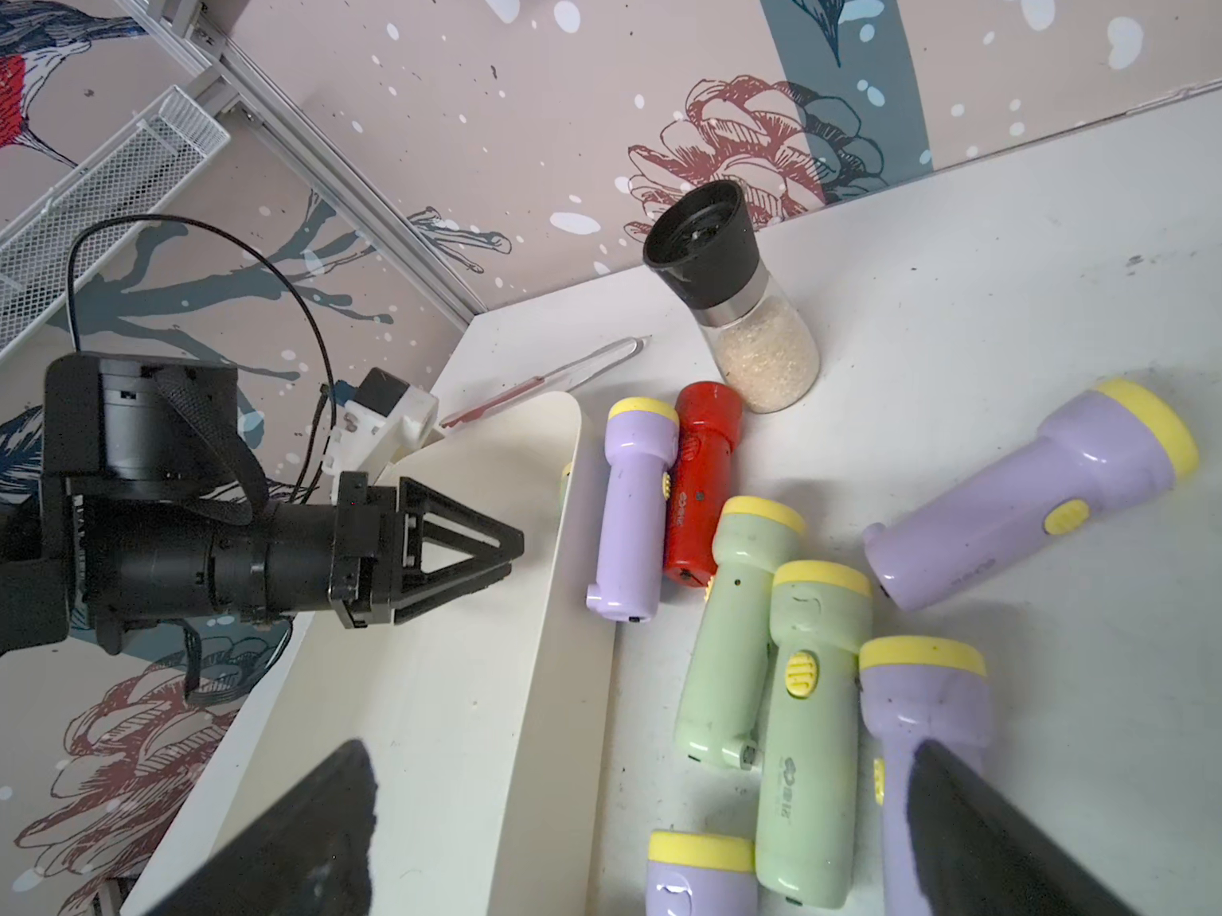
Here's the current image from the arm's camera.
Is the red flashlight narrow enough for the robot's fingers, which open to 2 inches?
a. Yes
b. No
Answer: a
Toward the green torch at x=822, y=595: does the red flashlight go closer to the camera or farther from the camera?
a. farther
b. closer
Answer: b
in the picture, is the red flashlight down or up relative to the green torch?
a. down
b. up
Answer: b
